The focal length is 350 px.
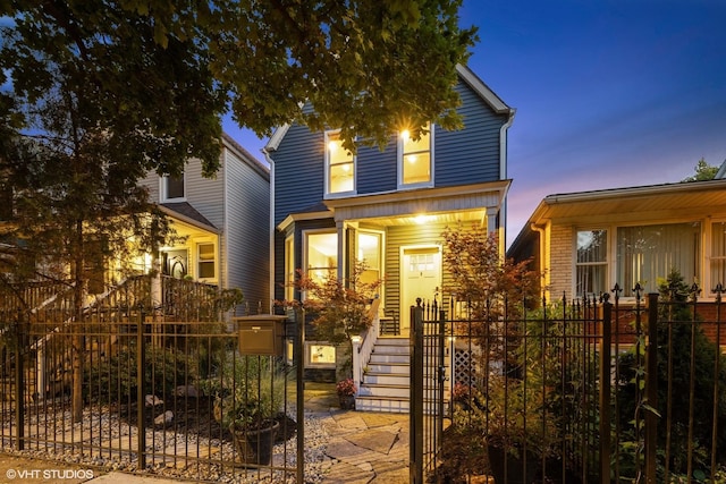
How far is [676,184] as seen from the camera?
651 centimetres

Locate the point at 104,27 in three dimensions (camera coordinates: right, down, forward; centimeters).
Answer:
(-288, -239, 393)

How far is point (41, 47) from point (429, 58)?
4452 mm

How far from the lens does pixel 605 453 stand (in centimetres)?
291

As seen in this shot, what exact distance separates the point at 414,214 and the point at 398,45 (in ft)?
17.0

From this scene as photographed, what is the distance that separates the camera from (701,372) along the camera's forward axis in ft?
11.8

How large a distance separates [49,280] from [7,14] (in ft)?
14.1

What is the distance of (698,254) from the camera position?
730 cm

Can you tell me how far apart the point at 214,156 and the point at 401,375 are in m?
5.22

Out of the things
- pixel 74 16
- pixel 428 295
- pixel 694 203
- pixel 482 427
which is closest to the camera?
pixel 482 427

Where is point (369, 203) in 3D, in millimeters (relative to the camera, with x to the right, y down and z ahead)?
(158, -977, 8938)

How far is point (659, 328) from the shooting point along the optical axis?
12.1 feet

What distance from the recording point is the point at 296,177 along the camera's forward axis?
11484mm

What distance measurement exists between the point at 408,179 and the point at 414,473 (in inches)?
325

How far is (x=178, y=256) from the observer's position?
1229cm

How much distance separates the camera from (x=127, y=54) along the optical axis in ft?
13.6

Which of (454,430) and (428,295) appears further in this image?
(428,295)

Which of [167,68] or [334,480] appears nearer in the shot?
[334,480]

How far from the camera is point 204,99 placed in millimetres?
4977

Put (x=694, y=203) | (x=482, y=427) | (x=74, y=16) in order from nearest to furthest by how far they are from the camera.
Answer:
(x=482, y=427) → (x=74, y=16) → (x=694, y=203)

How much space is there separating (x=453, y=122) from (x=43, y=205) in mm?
5456

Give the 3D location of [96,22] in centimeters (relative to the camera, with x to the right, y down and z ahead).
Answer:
(-282, -233, 373)

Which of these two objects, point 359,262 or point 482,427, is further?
point 359,262
